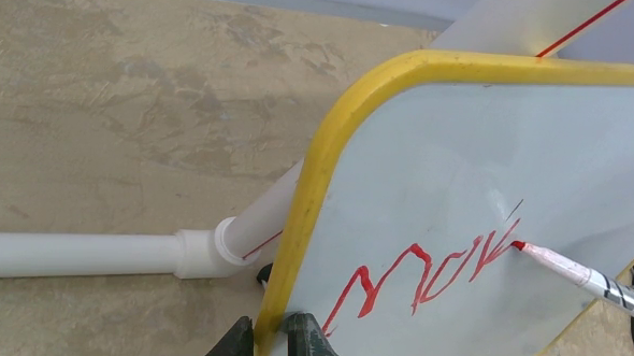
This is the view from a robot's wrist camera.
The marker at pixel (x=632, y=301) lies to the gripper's right.
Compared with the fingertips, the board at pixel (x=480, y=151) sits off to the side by 6.1 centimetres to the right.
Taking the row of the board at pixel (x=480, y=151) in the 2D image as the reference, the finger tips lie below it.
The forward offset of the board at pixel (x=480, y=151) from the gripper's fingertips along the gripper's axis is 3.1 centimetres.
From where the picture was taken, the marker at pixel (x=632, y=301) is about 19.6 centimetres away.
